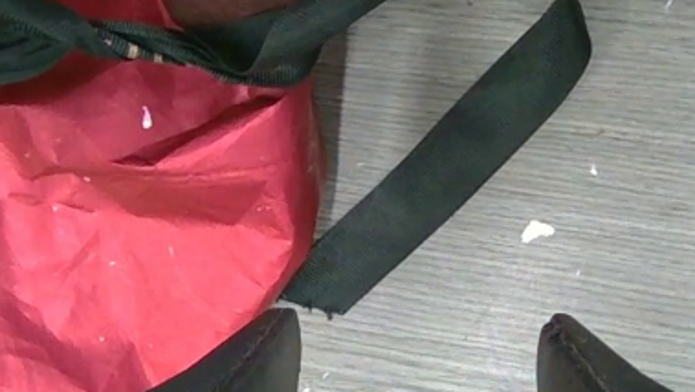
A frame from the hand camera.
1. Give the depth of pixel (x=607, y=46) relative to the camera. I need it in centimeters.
24.2 cm
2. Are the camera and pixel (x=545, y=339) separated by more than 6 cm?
yes
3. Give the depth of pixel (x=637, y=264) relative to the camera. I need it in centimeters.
25.0 cm
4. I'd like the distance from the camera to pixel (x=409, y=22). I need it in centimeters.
25.8 cm
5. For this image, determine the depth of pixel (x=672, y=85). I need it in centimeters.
23.8 cm
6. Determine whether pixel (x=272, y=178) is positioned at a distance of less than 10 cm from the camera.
no
